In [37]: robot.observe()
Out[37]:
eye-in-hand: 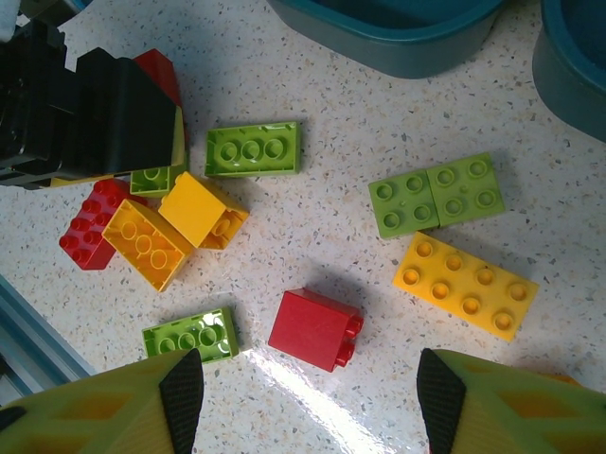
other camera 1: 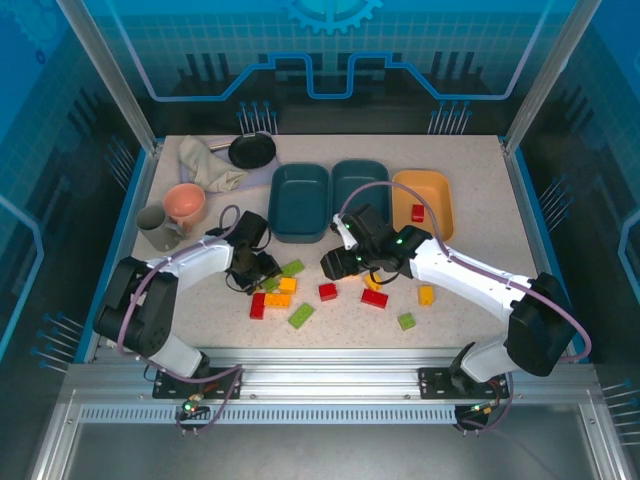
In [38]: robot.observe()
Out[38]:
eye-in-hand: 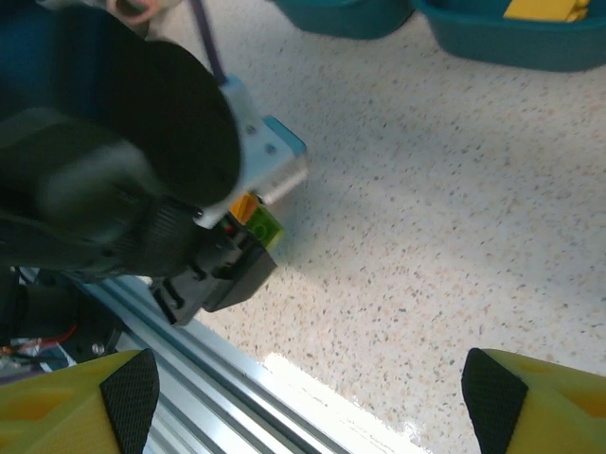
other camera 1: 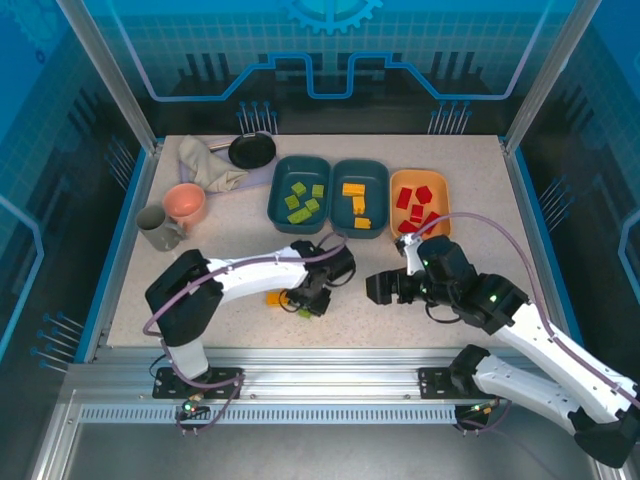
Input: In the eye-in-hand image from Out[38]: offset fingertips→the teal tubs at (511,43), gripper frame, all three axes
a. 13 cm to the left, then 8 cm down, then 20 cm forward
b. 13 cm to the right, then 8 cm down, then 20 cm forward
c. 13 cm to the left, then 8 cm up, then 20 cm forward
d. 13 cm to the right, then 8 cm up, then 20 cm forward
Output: d
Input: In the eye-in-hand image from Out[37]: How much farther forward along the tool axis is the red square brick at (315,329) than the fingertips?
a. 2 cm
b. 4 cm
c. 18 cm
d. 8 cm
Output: d
